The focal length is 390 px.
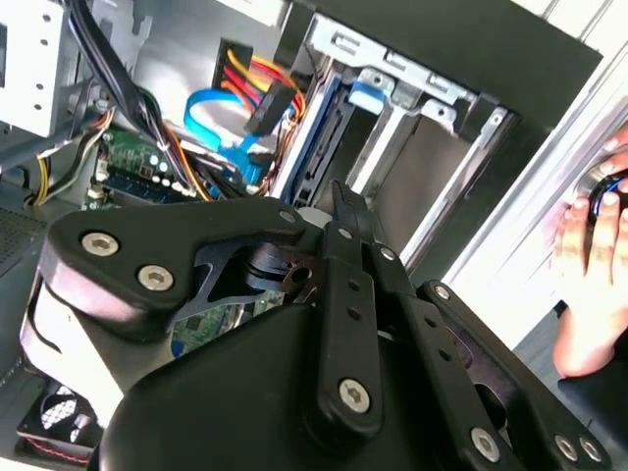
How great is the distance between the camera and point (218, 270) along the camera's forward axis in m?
0.10

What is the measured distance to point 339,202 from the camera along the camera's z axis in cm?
14.6

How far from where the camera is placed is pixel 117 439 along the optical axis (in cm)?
5.2

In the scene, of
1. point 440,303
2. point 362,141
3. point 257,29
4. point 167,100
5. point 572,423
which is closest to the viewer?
point 572,423

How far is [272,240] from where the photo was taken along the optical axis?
0.363 feet

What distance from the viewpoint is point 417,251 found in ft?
0.70

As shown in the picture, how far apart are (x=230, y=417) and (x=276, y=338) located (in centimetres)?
2.1

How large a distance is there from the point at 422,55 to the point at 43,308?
15.9 cm

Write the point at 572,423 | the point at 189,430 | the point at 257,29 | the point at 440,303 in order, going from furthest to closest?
the point at 257,29, the point at 440,303, the point at 572,423, the point at 189,430

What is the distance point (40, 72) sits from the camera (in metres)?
0.17

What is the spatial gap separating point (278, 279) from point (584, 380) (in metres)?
0.59

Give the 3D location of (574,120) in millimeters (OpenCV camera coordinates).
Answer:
(240, -103, 352)

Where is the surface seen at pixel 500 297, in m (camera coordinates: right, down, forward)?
(0.219, 0.076, 0.449)

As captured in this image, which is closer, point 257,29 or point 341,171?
point 341,171

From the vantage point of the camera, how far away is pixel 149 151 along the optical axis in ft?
1.12

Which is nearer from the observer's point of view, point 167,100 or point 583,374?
point 167,100

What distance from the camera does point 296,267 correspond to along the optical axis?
11.7cm

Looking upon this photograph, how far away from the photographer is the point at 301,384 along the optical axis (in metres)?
0.07

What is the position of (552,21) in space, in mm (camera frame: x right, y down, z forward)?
(196, -172, 313)

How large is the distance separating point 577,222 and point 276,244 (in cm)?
37.4

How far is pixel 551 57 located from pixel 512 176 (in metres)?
0.05

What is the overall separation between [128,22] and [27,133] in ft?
0.32

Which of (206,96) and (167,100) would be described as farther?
(167,100)
